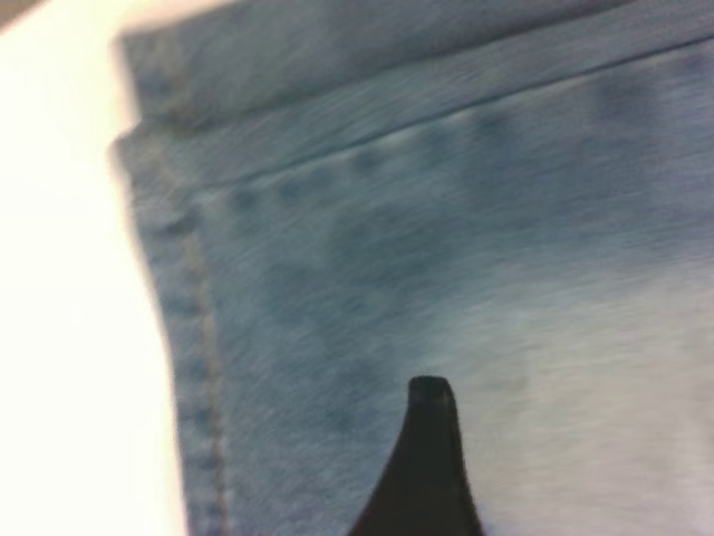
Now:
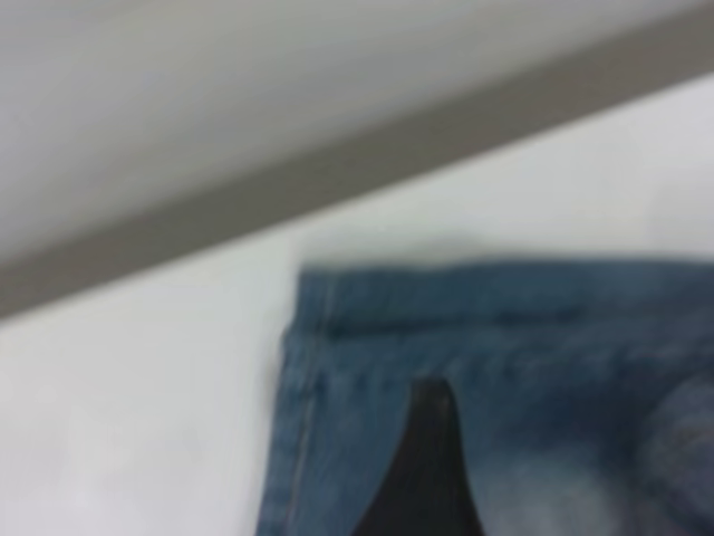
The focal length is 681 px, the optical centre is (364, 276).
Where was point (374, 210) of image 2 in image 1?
out of view
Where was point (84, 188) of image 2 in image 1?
out of view
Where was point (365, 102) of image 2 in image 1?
out of view
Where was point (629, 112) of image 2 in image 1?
out of view
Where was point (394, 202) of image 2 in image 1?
out of view
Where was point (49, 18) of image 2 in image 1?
out of view
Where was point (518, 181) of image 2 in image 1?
out of view
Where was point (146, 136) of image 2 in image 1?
out of view
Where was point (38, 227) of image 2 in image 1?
out of view
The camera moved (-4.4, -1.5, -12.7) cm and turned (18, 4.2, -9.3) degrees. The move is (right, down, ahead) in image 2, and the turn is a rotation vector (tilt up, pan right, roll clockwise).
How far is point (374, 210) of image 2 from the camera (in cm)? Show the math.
In image 1: out of view, so can't triangulate
Estimated depth: about 34.5 cm
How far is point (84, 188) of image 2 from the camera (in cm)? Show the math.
In image 1: out of view, so can't triangulate
Estimated depth: about 35.9 cm
